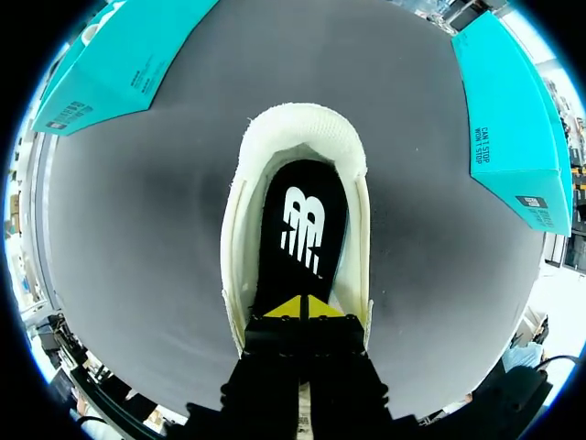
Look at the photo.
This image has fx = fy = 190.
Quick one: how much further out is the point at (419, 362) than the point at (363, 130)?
0.053 metres

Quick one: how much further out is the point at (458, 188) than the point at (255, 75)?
0.029 metres

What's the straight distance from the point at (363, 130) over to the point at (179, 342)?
0.342 metres

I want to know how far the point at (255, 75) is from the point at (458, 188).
0.264 metres

